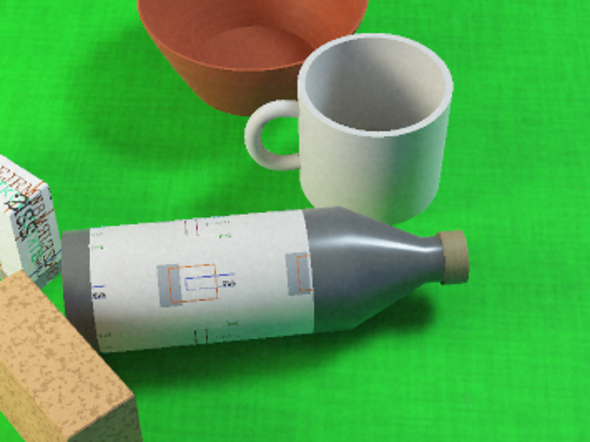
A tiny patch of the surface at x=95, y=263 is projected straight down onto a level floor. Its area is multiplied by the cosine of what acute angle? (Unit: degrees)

15 degrees.

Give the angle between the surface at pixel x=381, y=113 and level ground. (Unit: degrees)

89 degrees.

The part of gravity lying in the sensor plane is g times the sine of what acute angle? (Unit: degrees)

42 degrees.

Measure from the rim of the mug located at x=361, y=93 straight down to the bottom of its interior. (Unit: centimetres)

7 cm.

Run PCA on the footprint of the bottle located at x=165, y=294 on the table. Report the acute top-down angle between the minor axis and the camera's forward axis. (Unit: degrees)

7 degrees.

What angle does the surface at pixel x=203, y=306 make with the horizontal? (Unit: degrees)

63 degrees.

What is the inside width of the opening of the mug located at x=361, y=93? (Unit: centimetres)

8 cm.

